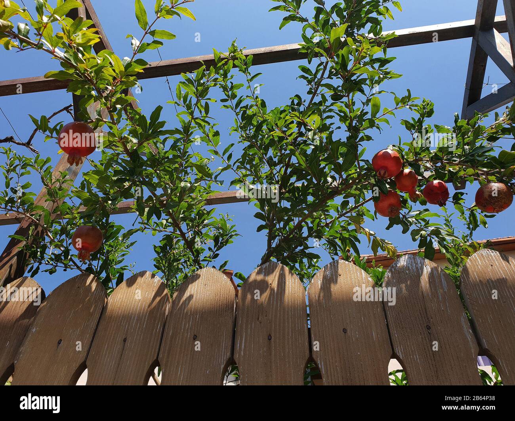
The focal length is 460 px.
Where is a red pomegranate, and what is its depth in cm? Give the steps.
Pixel: (77, 141)
Edges: (77, 121), (77, 164)
Size in the image = 164 − 121 = 43 px
Physical size ≈ 8.6 cm
Depth = focal length × physical size / size in the image = 460 × 8.6 / 43 = 92.0 cm
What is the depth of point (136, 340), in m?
0.743
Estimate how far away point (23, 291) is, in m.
0.829
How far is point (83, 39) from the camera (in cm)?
79.0
